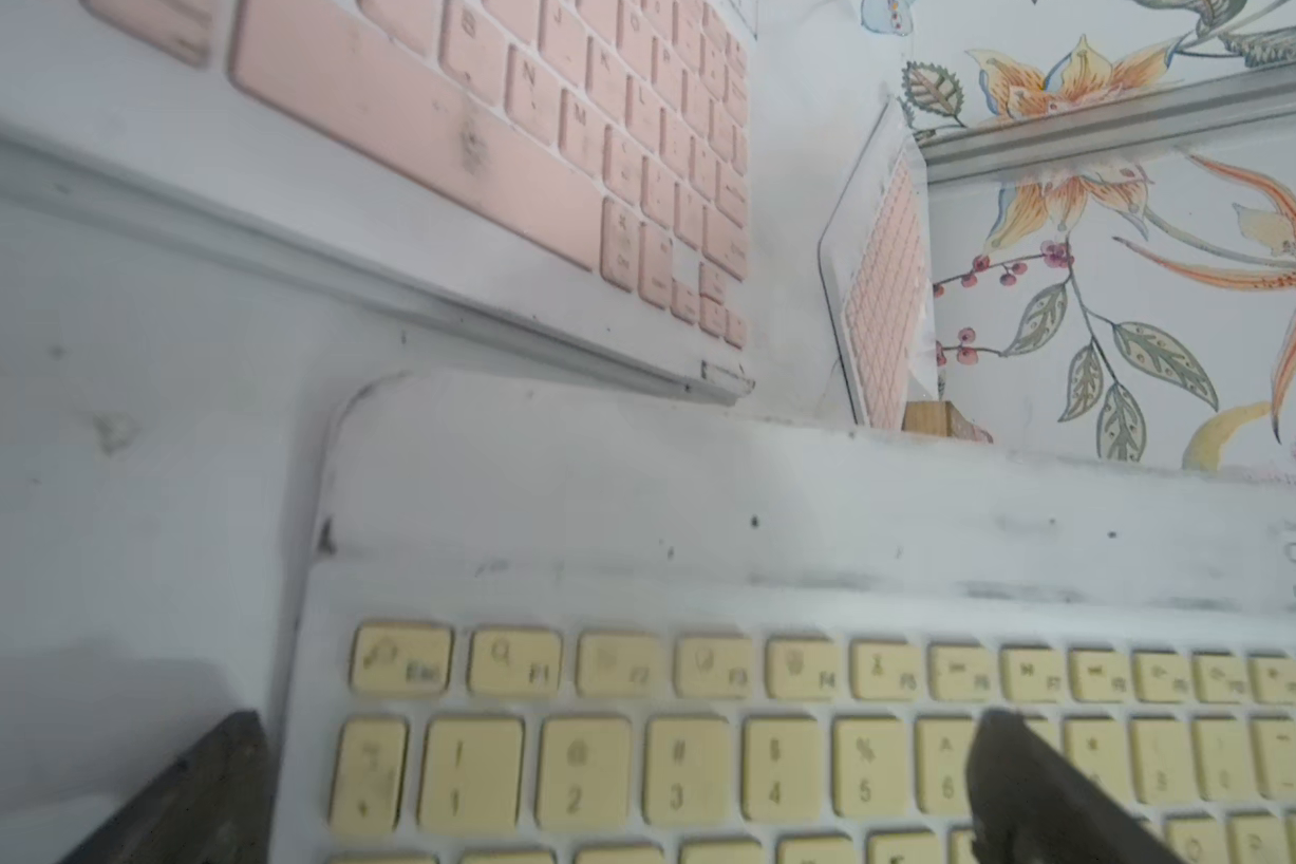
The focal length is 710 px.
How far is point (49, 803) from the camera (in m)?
0.08
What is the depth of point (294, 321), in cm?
10.7
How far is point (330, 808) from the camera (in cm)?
9.8
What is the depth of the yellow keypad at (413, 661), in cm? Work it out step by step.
True size ≈ 1.4 cm
Edge pixels: (352, 656), (449, 664)
Size in pixels = √((449 - 352)² + (664 - 656)²) = 97 px
Distance = focal length · true size / size in pixels = 710 · 1.4 / 97 = 10.2 cm
